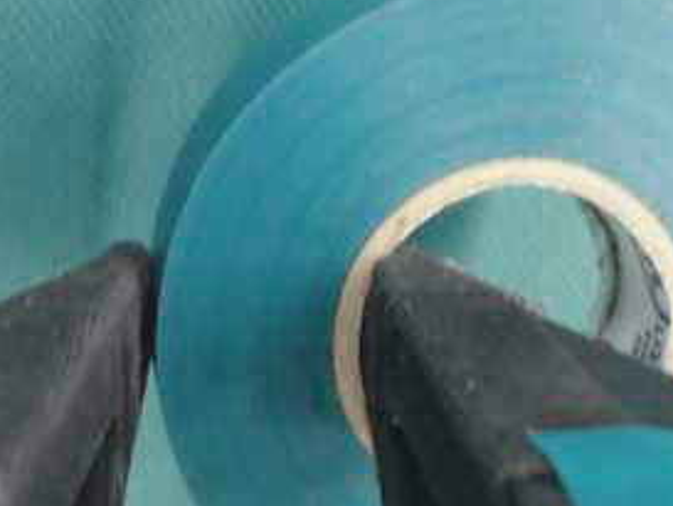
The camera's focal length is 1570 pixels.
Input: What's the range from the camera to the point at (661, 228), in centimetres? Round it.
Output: About 15 cm
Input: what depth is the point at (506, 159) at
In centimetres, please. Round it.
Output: About 14 cm
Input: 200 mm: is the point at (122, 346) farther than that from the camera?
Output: No
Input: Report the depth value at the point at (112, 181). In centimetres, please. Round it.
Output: About 20 cm
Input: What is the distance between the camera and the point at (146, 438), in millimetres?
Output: About 206 mm
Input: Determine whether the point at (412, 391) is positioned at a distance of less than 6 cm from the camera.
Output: No
